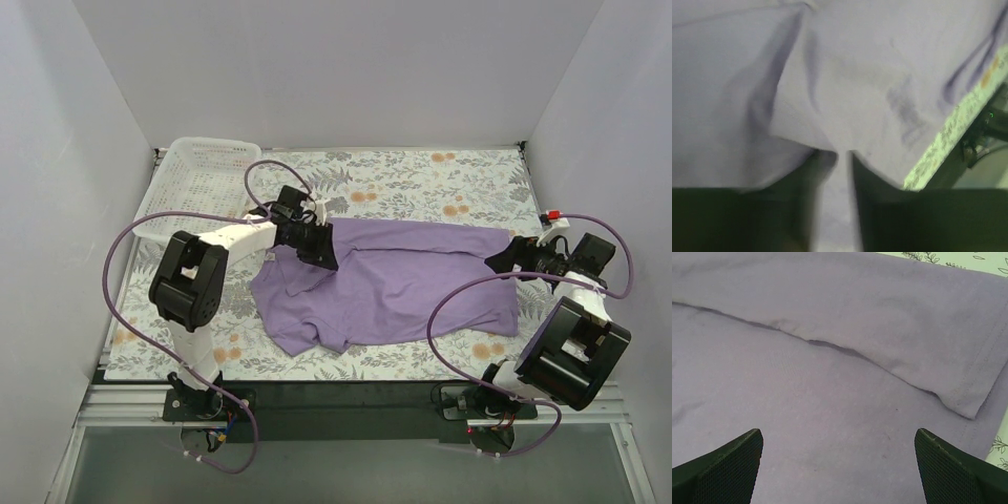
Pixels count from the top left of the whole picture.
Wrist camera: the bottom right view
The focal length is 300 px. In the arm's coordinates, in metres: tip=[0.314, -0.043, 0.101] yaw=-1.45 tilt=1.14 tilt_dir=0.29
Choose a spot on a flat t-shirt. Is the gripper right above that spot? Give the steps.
Flat t-shirt: at (826, 364)
Where the gripper would land: (879, 447)
Error right in the picture ≈ -0.045 m
Error up in the picture ≈ 0.074 m
Picture right, in the arm's axes = (cos(yaw), sin(yaw)) = (cos(-1.45), sin(-1.45)) = (0.121, -0.993)
Picture up, in the arm's axes = (-sin(yaw), cos(yaw)) = (0.993, 0.121)
Move = error right × picture right + error up × picture up = -0.045 × (0.121, -0.993) + 0.074 × (0.993, 0.121) = (0.068, 0.054) m
New position = tip + move = (0.314, -0.043) + (0.068, 0.054) = (0.382, 0.011) m
Distance to move = √(0.068² + 0.054²) = 0.087 m
Lined up (within 0.02 m)? 0.087 ≥ 0.02, so no
